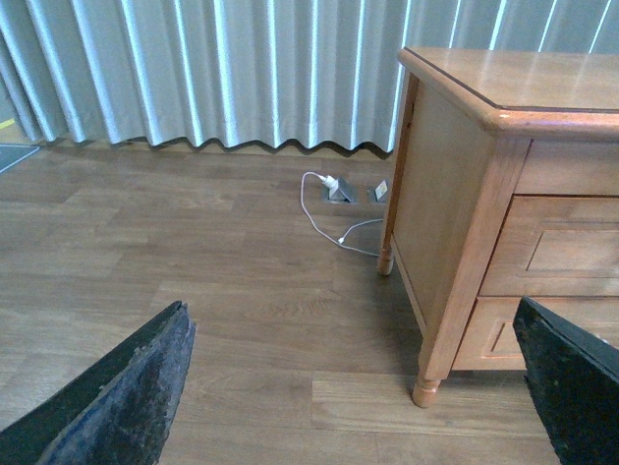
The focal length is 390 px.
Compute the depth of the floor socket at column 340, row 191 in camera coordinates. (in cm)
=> 129.9
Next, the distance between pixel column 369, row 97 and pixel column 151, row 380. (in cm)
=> 154.2
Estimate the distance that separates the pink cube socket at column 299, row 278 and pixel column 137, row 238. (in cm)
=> Pink cube socket not visible
